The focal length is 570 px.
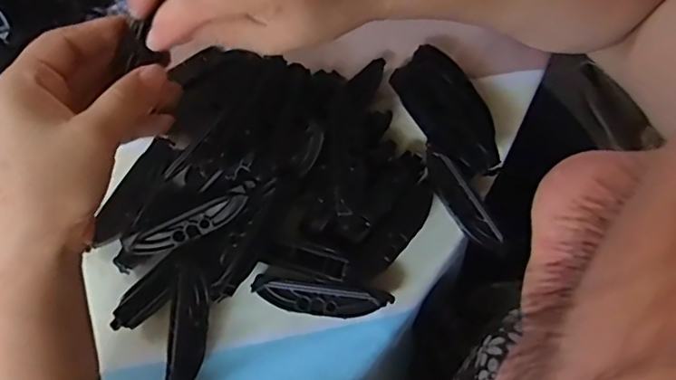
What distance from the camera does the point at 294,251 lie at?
0.332m

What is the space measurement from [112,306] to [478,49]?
0.278 metres

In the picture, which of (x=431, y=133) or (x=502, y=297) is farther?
(x=502, y=297)

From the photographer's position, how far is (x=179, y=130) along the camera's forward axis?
13.84 inches

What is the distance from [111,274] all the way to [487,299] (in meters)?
0.355

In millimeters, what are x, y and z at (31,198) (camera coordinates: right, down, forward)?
(-127, 4, 237)

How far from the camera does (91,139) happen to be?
0.247 meters

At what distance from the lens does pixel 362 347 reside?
339 mm

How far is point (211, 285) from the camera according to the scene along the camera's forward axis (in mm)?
324

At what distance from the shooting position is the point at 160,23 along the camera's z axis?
0.873 feet

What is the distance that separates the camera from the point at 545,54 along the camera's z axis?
36.9cm

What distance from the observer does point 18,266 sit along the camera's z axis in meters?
0.239

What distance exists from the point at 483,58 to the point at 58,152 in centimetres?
26.3

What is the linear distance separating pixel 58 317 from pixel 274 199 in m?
0.123

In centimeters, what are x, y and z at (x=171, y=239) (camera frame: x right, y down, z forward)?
(-9.4, 2.8, 32.6)

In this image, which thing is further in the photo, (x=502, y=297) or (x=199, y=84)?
(x=502, y=297)

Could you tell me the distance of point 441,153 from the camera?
35.4cm

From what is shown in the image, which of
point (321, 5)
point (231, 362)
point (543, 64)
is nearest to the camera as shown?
point (321, 5)

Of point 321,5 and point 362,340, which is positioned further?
point 362,340

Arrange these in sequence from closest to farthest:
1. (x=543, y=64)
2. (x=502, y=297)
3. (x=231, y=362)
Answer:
(x=231, y=362) → (x=543, y=64) → (x=502, y=297)

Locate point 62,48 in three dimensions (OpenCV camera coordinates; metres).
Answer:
(-0.131, -0.068, 0.273)

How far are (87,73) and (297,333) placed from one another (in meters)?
0.182

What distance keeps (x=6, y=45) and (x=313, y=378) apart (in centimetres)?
28.0
